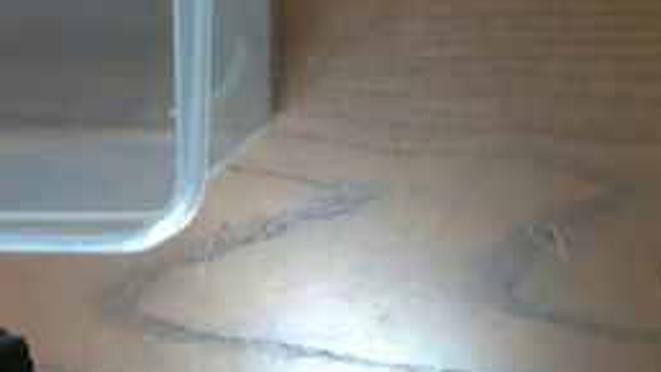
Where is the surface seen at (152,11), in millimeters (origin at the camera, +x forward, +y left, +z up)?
(295, 61, 61)

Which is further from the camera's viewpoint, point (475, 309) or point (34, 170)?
point (34, 170)

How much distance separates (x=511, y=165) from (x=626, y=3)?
0.066 metres

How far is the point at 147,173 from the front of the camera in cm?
30.9

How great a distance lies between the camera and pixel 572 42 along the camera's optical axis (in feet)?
0.869

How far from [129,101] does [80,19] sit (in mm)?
34

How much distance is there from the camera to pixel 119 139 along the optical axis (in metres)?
0.308

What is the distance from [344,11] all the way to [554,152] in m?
0.086

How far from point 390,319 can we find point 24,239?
0.132 meters

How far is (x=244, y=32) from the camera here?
0.279m

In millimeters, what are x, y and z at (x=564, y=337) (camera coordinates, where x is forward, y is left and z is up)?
(287, -82, -52)

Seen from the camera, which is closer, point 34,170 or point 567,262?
point 567,262

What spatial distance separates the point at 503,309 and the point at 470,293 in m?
0.013

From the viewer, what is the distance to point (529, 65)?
270 mm

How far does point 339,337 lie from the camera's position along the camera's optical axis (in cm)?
30.6

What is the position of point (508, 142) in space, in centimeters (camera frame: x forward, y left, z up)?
(27.7, -6.0, 1.5)

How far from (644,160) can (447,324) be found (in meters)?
0.089

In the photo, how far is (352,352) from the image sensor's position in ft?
1.005

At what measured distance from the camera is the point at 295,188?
29.8 cm

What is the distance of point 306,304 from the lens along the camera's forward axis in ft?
1.005

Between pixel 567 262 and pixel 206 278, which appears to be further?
pixel 206 278
